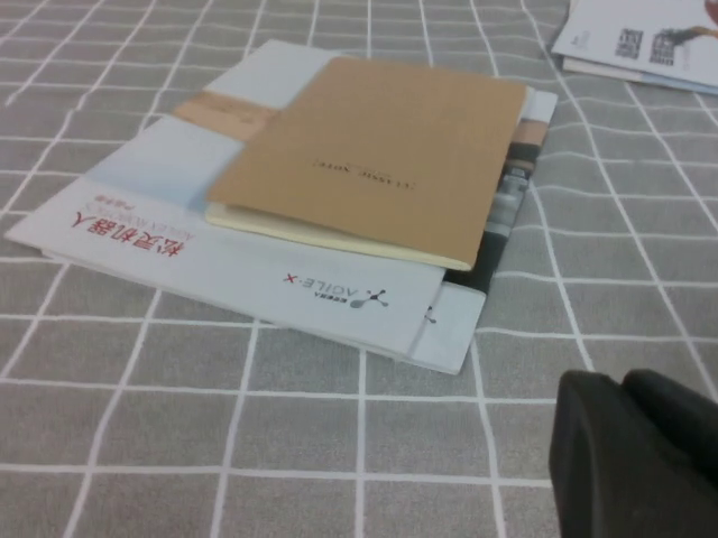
Is there a tan notebook in view?
yes
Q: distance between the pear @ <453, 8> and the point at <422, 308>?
The camera can't see the pear from here.
